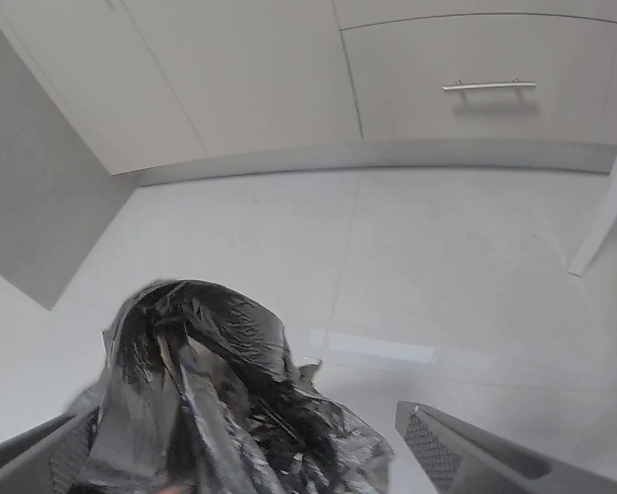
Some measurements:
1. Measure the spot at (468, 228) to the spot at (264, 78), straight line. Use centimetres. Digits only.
46.9
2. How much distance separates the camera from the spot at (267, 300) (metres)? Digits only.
0.565
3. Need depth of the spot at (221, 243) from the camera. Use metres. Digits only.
0.691
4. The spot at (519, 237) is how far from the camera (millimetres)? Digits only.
526
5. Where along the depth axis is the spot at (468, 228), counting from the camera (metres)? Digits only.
0.565
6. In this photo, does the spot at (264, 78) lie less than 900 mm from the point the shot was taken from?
Yes.
